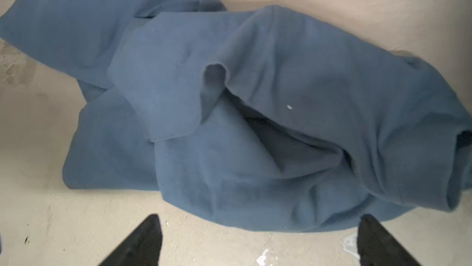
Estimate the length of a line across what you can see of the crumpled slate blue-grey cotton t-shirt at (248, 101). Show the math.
True span ≈ 16.7 cm
Edges: (191, 213), (295, 11)
Span in pixels = √((295 - 191)² + (213 - 11)²) = 227 px
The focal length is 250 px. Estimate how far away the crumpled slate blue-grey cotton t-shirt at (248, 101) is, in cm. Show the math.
Distance from the camera = focal length × true span / span in pixels = 250 × 16.7 / 227 = 18.4 cm
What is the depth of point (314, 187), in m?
0.17
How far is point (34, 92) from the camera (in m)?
0.30
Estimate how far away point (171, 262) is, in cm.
21.4
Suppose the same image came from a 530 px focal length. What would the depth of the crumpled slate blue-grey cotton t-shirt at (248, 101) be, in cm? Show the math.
Distance from the camera = focal length × true span / span in pixels = 530 × 16.7 / 227 = 39.0 cm
